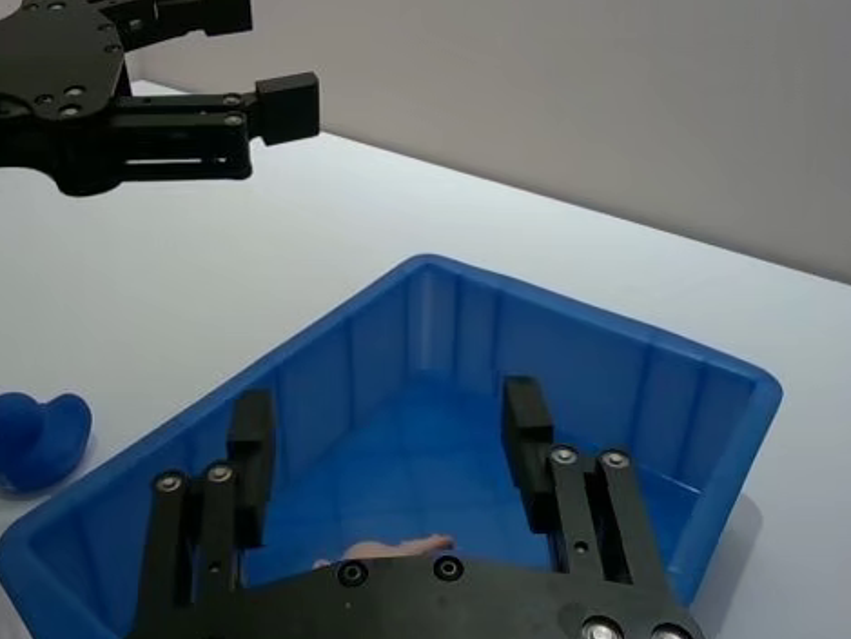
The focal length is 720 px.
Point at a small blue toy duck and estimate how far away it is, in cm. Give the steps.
Pixel: (31, 434)
Edge pixels: (28, 495), (32, 397)
Apparent size = sqrt((32 - 28)^2 + (495 - 397)^2) = 98 px
True size ≈ 4.7 cm
Depth = focal length * true size / apparent size = 720 * 4.7 / 98 = 34.5 cm
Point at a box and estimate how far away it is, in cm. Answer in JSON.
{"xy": [425, 282], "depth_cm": 38.0}
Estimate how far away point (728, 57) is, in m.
0.495
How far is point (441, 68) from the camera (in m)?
0.653
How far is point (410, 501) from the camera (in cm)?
32.8
